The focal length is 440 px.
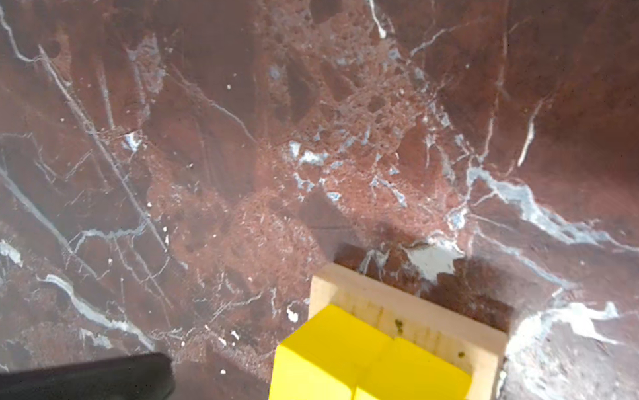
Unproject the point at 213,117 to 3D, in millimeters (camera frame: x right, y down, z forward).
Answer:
(-48, -37, 214)

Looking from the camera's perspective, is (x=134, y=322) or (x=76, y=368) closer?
(x=76, y=368)

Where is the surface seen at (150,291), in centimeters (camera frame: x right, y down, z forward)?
(-9.3, 4.8, 27.4)

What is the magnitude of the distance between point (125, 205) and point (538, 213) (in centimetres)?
22.2

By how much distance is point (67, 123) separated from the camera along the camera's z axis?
0.938 feet

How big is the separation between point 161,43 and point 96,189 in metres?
0.103

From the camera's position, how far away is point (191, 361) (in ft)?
0.874

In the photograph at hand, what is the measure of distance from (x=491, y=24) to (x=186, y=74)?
0.144 m

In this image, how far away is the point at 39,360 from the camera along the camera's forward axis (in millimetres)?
381

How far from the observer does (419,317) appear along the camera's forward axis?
0.520ft

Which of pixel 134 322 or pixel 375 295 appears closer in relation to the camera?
pixel 375 295

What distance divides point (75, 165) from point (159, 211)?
3.00 inches

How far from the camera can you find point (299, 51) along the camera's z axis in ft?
0.583

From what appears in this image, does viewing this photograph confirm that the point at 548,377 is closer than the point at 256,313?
Yes

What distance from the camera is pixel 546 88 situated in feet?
0.419

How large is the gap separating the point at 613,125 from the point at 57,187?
31.4 centimetres

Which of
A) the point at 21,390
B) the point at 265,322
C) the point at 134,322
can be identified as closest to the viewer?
the point at 21,390

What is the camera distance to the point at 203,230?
23.6cm

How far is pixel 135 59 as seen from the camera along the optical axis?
238 millimetres

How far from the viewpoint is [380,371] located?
14.7 cm

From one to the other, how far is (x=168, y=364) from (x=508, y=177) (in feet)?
0.387

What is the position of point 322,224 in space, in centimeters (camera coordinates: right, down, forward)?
(0.2, 0.9, 19.1)

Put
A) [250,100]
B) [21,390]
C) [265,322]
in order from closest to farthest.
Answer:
[21,390], [250,100], [265,322]
